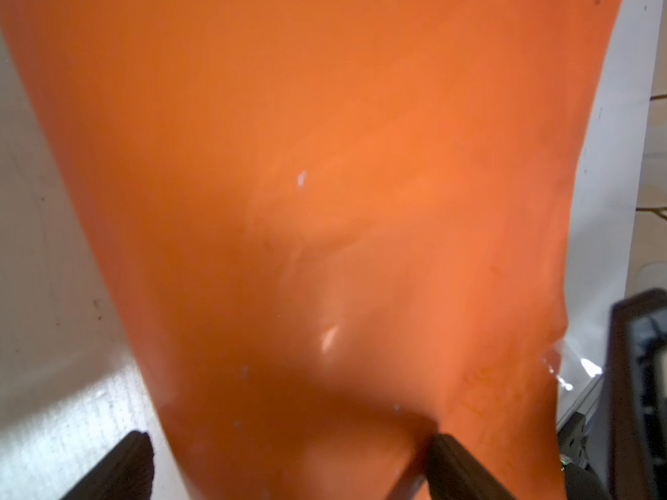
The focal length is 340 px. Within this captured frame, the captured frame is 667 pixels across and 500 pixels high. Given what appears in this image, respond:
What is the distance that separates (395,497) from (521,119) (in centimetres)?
9.4

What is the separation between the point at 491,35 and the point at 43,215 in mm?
115

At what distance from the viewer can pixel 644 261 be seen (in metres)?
0.568

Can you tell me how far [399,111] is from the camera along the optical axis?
0.058m

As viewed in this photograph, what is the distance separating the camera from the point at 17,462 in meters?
0.089

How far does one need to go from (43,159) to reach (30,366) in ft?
0.185

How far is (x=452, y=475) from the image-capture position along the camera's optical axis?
0.267ft

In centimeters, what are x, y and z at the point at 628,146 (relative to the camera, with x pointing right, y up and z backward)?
(33.7, 11.1, -44.6)

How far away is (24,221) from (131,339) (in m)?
0.046

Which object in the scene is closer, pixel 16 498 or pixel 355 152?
pixel 355 152

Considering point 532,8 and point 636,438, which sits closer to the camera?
point 532,8

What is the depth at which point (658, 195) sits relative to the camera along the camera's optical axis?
54.3 cm

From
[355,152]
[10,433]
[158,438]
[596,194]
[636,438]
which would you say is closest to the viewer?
[355,152]

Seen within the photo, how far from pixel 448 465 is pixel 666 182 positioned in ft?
2.079

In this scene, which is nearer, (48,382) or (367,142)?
(367,142)

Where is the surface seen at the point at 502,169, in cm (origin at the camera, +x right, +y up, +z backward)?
(3.3, 1.5, -7.3)

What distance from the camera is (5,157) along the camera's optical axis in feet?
0.263

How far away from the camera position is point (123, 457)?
0.243ft

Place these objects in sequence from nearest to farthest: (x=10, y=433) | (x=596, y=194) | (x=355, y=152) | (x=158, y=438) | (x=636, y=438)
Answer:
(x=355, y=152) < (x=10, y=433) < (x=158, y=438) < (x=636, y=438) < (x=596, y=194)

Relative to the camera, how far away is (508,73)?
68mm

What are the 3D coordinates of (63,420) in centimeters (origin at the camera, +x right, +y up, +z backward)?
(-8.6, -5.1, -9.6)

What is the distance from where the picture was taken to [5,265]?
0.270ft

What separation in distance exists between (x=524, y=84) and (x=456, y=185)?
2.0cm
